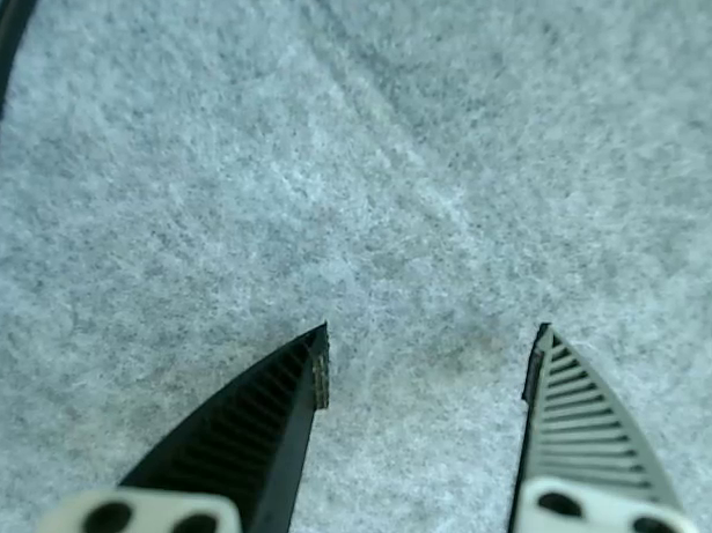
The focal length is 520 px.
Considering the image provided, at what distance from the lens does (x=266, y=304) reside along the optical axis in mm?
128

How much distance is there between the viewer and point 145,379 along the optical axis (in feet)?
0.45

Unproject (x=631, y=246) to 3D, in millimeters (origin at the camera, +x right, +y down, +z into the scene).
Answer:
(64, -5, 121)

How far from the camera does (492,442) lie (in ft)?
0.48

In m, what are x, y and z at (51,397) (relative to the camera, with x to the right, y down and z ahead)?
(-0.082, 0.035, 0.141)

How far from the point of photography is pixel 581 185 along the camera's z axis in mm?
115

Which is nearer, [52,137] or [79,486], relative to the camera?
[52,137]

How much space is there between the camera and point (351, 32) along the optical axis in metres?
0.10

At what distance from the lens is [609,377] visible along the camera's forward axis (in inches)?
5.37

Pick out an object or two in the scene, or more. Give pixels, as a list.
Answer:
- black cable (4, 61)

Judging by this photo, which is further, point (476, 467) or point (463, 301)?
point (476, 467)

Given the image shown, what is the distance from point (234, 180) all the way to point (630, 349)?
0.347ft

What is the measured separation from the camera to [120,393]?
0.14m

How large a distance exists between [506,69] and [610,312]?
0.07m

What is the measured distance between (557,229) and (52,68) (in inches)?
4.41

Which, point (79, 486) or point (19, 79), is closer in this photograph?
point (19, 79)

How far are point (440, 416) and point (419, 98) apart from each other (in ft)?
0.28

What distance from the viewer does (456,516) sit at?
0.16m
